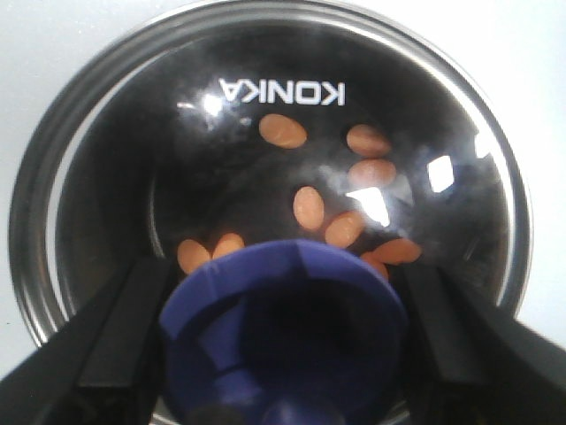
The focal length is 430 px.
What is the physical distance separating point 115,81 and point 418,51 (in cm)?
13.9

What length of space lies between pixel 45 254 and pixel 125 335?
0.407 feet

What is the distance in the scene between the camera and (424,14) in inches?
9.13

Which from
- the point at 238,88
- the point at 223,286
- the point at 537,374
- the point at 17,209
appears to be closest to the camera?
the point at 537,374

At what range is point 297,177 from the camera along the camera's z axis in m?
0.24

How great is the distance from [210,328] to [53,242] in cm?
13.0

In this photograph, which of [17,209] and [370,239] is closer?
[17,209]

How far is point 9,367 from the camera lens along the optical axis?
262mm

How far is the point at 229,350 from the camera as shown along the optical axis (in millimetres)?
93

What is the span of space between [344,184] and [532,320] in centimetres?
14.4

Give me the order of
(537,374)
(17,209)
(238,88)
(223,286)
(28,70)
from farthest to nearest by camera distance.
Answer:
(28,70) → (238,88) → (17,209) → (223,286) → (537,374)

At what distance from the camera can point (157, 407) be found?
0.14m

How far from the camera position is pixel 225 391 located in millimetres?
94

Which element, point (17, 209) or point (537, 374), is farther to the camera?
point (17, 209)

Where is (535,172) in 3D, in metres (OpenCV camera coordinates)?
(0.143, -0.012, 0.248)

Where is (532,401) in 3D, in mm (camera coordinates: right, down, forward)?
(39, 33, 69)

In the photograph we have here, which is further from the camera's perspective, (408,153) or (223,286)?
(408,153)

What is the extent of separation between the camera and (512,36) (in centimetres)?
23.5

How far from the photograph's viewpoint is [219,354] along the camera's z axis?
0.306ft

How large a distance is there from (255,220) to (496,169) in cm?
12.8

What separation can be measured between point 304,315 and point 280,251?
15 millimetres

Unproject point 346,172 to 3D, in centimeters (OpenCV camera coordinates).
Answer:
(3.5, -1.2, 24.2)

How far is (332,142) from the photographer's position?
23.9cm
